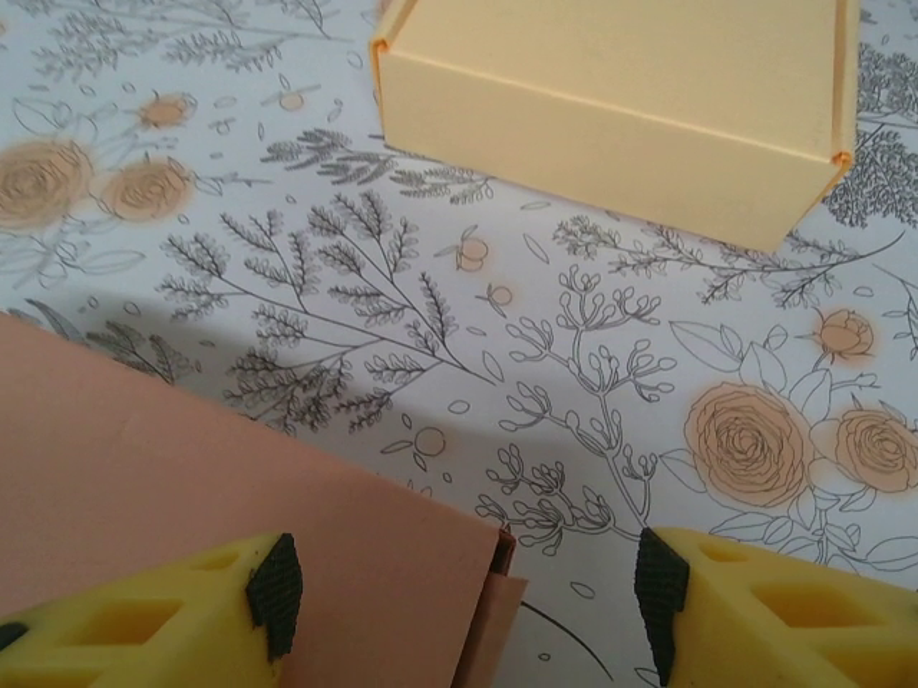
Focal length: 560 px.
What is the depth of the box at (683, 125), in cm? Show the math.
True size ≈ 15.2 cm
Edge pixels: (383, 125), (854, 125)
Size in pixels = 854 - 383 = 471 px
Depth = focal length × true size / size in pixels = 560 × 15.2 / 471 = 18.1 cm
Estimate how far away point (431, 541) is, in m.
0.095
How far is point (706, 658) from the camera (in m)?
0.071
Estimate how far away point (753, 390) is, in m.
0.178
